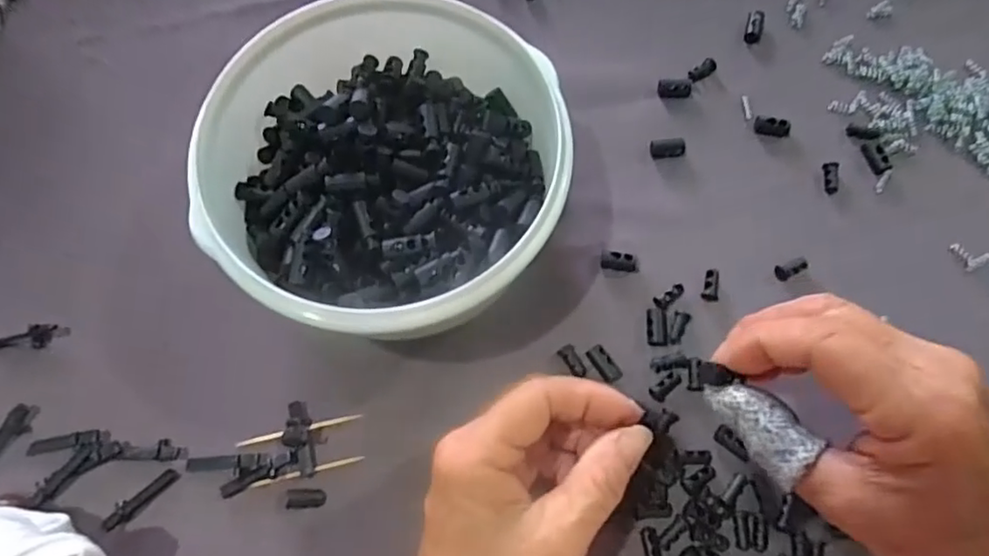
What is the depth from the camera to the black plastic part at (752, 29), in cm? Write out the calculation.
Edges: (758, 10), (750, 44)
Physical size across the line of sight ≈ 2.2 cm
Size in pixels = √((758 − 750)² + (44 − 10)²) = 35 px
Focal length ≈ 620 px
Distance from the camera = focal length × physical size / size in pixels = 620 × 2.2 / 35 = 39.0 cm
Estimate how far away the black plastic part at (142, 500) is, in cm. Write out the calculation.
Edges: (102, 528), (175, 470)
Physical size across the line of sight ≈ 4.4 cm
Size in pixels = √((175 − 102)² + (528 − 470)²) = 93 px
Distance from the camera = focal length × physical size / size in pixels = 620 × 4.4 / 93 = 29.3 cm
